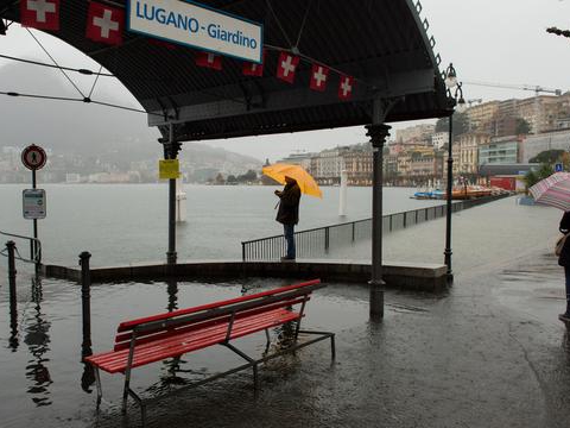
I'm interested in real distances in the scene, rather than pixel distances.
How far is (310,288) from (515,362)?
2.58 metres

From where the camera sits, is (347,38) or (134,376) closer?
(134,376)

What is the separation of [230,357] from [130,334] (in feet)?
6.87

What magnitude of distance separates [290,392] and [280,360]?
0.98 metres

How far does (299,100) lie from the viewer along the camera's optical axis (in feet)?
31.7

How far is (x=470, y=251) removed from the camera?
19.9m

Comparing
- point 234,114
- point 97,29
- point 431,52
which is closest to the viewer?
point 97,29

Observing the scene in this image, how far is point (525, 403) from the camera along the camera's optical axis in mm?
5348

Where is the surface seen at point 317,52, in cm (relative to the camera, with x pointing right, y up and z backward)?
(54, 270, -912)

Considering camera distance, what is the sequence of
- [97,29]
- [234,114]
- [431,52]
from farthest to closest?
[234,114], [431,52], [97,29]

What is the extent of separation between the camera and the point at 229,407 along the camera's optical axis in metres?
5.11

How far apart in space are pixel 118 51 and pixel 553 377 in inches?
347

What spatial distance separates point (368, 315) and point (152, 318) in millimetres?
4807

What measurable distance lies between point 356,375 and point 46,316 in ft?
17.1

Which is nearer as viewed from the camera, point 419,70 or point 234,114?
point 419,70

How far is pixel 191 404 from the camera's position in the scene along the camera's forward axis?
5.17 metres

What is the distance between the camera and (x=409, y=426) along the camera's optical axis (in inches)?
189

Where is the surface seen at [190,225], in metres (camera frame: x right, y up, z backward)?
(-10.82, -1.29, -61.76)

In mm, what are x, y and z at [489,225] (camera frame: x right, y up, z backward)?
(11698, -644, -31580)

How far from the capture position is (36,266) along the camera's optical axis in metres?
12.6

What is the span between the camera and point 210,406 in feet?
16.8

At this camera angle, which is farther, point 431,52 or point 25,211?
point 25,211

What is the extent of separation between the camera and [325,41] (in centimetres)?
877
